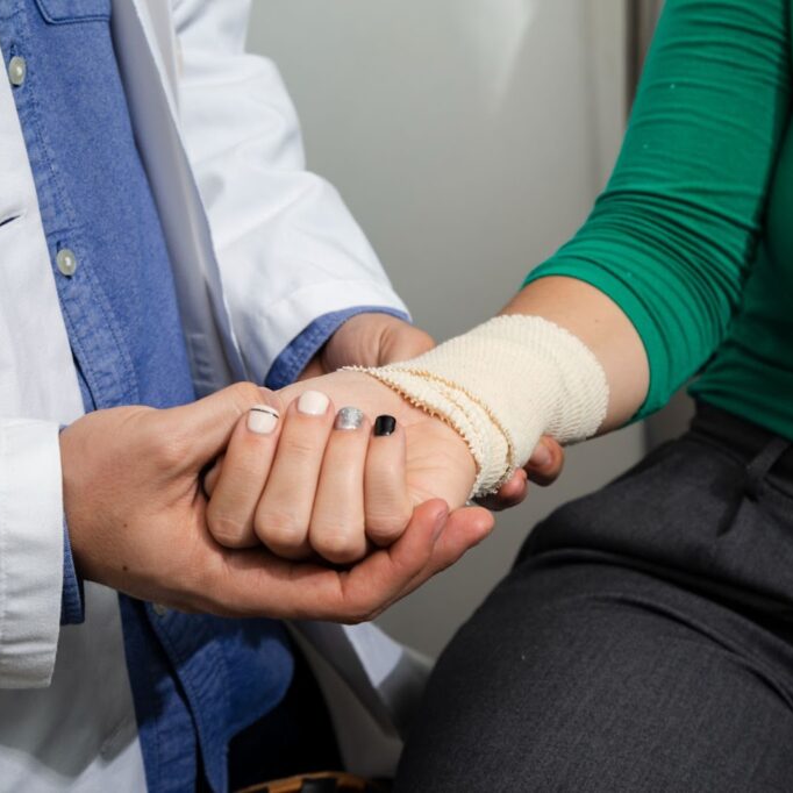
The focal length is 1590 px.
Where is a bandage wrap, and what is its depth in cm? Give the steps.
Location: (507, 392)
Opposite edges: (352, 368), (607, 392)
Apparent size = sqrt((607 - 352)^2 + (392 - 368)^2) = 256 px
Physical size: about 11.5 cm
Distance from the camera = focal length * physical size / apparent size = 1590 * 11.5 / 256 = 71.4 cm
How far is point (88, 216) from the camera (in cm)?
70.9
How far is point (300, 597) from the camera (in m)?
0.616
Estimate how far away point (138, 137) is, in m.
0.789
